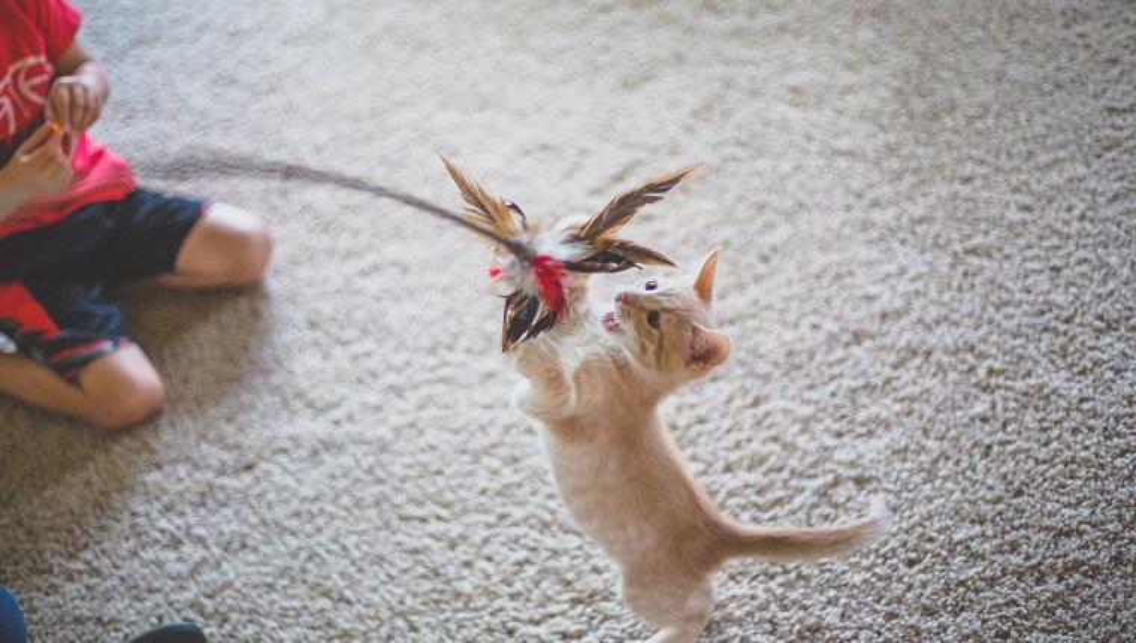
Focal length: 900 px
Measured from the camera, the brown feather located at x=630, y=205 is 56 cm away.
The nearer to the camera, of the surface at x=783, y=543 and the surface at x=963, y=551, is the surface at x=783, y=543.
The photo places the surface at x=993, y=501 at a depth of 83 cm.
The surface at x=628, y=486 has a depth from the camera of 65 cm.
